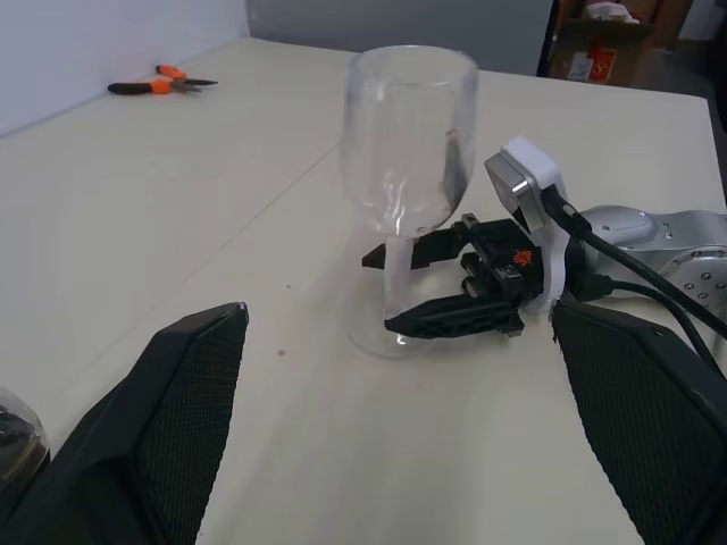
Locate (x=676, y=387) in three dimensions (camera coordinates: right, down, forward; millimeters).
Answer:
(46, 17, 65)

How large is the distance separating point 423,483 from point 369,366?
79 mm

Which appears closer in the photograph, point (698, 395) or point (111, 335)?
point (698, 395)

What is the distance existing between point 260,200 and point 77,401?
0.236 m

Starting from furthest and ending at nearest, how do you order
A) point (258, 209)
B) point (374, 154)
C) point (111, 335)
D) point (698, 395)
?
point (258, 209), point (111, 335), point (374, 154), point (698, 395)

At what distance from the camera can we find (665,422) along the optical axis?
0.067 metres

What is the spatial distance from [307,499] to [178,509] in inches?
7.00

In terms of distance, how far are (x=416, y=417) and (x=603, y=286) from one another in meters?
0.147

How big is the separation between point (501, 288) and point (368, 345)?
0.305 ft

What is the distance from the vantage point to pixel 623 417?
76mm

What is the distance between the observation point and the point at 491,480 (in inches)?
9.10

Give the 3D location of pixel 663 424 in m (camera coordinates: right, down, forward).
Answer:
(0.046, 0.023, 0.067)

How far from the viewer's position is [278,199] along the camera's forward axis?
43.8 centimetres

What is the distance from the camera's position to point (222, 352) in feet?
0.281

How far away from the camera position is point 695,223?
296mm

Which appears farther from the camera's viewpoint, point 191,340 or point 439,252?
point 439,252

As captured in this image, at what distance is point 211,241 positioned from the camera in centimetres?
38.7

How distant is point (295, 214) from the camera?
41.8 cm

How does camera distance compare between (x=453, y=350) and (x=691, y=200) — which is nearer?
(x=453, y=350)

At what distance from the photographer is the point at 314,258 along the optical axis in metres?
0.370

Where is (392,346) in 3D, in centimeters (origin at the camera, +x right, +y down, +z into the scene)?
(1.9, 4.8, 29.7)

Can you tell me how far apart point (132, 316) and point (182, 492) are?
289 mm

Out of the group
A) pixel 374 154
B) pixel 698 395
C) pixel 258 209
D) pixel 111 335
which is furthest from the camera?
pixel 258 209
